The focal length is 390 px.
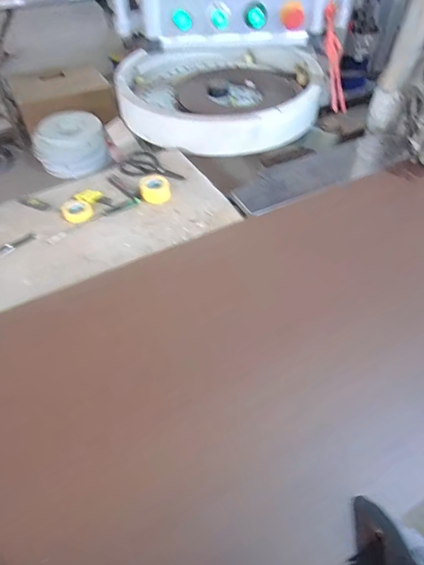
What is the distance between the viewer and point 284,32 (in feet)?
2.564

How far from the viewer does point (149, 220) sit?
925 millimetres

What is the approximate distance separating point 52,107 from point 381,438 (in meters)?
2.617

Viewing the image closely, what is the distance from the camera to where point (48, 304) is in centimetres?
65.1

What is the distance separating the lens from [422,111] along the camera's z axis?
0.964 metres

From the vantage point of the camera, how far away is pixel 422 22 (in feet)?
3.154

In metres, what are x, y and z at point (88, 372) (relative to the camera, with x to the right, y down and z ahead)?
(-0.202, 0.148, 0.645)

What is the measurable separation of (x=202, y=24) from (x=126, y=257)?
0.481m

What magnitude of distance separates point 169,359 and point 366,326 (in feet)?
3.704

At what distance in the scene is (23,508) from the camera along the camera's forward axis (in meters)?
0.531

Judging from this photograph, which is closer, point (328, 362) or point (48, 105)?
point (328, 362)

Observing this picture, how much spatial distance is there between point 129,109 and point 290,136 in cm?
47.5

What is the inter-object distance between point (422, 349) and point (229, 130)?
1122 millimetres

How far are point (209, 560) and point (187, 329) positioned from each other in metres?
0.344

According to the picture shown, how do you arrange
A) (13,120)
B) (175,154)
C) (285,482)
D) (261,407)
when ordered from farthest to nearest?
1. (13,120)
2. (175,154)
3. (261,407)
4. (285,482)

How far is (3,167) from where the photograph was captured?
8.310 ft

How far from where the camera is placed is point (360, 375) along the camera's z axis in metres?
1.602

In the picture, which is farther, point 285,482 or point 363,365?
point 363,365

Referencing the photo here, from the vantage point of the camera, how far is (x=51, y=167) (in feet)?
8.125

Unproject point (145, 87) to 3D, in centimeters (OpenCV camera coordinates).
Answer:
(-22.5, -66.2, 133.9)

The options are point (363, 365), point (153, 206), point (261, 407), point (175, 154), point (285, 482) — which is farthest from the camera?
point (363, 365)

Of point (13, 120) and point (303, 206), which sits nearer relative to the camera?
point (303, 206)

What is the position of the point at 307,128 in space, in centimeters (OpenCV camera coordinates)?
(29.2, -47.1, 120.8)
